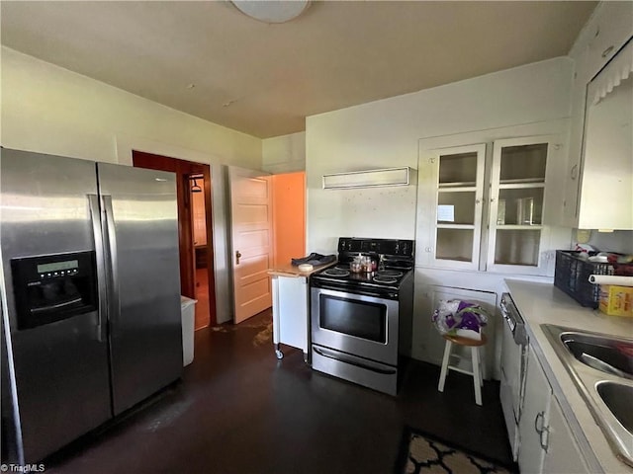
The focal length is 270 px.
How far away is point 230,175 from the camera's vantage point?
3143 millimetres

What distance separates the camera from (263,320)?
3498 mm

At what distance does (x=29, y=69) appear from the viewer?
1.82 m

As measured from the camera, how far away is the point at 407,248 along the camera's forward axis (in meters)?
2.49

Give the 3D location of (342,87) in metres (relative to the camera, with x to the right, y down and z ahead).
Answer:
(0.22, -1.28, 2.28)

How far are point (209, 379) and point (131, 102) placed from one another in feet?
8.30

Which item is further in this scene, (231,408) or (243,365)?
(243,365)

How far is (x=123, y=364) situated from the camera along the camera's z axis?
1789mm

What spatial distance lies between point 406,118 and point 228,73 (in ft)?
5.09

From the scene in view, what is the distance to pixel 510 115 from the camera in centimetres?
204

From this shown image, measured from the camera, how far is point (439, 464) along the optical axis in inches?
59.2

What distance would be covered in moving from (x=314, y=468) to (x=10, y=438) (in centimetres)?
165

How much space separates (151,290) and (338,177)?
179 centimetres

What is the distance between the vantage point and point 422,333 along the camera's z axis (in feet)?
8.19

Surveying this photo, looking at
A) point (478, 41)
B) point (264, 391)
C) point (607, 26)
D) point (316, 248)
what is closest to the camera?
point (607, 26)

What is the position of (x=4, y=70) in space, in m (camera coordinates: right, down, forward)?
(-2.00, -1.07, 1.71)

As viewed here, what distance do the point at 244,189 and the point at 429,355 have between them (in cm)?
274

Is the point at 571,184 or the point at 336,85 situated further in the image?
the point at 336,85

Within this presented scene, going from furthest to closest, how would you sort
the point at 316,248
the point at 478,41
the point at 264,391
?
the point at 316,248 → the point at 264,391 → the point at 478,41

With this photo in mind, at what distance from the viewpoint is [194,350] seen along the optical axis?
108 inches

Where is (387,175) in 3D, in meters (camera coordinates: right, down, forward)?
(0.61, -0.54, 2.31)

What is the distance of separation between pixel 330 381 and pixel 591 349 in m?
1.70

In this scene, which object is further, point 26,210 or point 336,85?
point 336,85
